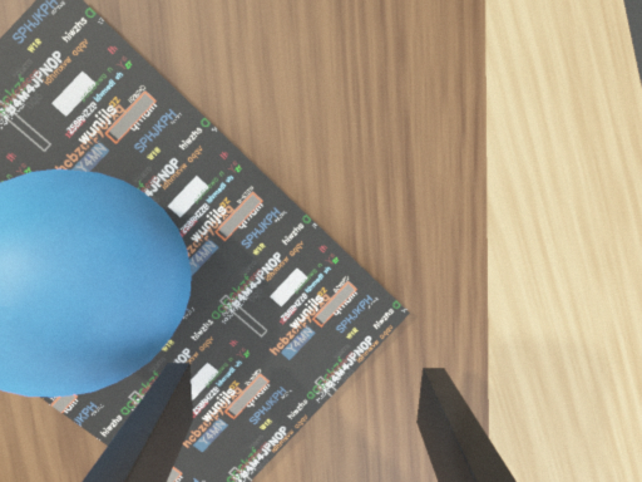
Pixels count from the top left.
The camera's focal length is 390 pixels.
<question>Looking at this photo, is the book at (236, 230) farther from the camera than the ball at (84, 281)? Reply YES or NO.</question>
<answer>YES</answer>
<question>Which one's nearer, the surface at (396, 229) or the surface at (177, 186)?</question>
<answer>Closer: the surface at (177, 186)</answer>
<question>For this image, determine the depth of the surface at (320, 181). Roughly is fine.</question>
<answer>Somewhere near 17 cm.</answer>
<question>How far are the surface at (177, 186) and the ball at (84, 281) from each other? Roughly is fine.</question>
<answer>Looks like 7 cm.</answer>
